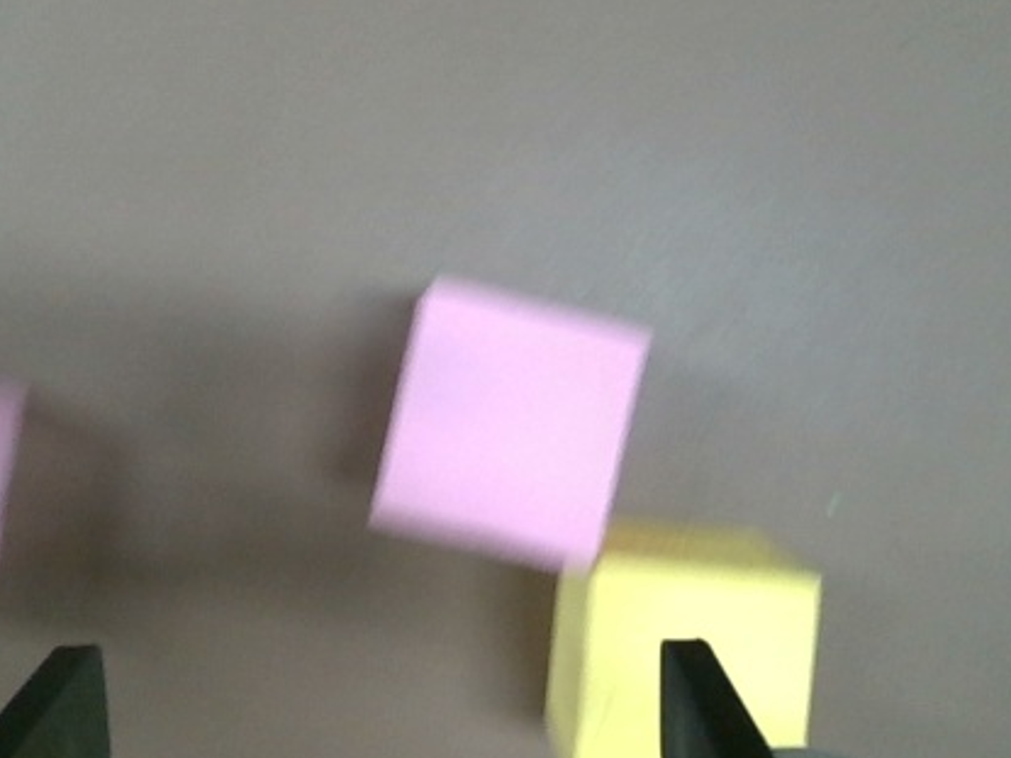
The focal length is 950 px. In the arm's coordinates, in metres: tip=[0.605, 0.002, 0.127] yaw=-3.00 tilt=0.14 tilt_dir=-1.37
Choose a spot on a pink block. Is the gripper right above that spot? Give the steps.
Pink block: pixel (520, 386)
Going straight down, the gripper lands at: (411, 509)
Gap right in the image ≈ 0.030 m
Gap up in the image ≈ 0.041 m
Image right, in the arm's axes = (cos(yaw), sin(yaw)) = (cos(-3.00), sin(-3.00)) = (-0.990, -0.141)
Image up, in the arm's axes = (-sin(yaw), cos(yaw)) = (0.141, -0.990)
Move = gap right × image right + gap up × image up = 0.030 × (-0.990, -0.141) + 0.041 × (0.141, -0.990) = (-0.024, -0.045) m
New position = tip + move = (0.605, 0.002) + (-0.024, -0.045) = (0.581, -0.043) m
Length of the move = √((-0.024)² + (-0.045)²) = 0.051 m
Lined up (within 0.02 m)? 0.051 ≥ 0.02, so no
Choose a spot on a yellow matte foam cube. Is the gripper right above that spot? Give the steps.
Yellow matte foam cube: pixel (666, 581)
Going straight down, the gripper lands at: (411, 509)
Gap right in the image ≈ 0.067 m
Gap up in the image ≈ -0.010 m
Image right, in the arm's axes = (cos(yaw), sin(yaw)) = (cos(-3.00), sin(-3.00)) = (-0.990, -0.141)
Image up, in the arm's axes = (-sin(yaw), cos(yaw)) = (0.141, -0.990)
Move = gap right × image right + gap up × image up = 0.067 × (-0.990, -0.141) + (-0.010) × (0.141, -0.990) = (-0.068, 0.000) m
New position = tip + move = (0.605, 0.002) + (-0.068, 0.000) = (0.537, 0.002) m
Length of the move = √((-0.068)² + 0.000²) = 0.068 m
Lined up (within 0.02 m)? 0.068 ≥ 0.02, so no
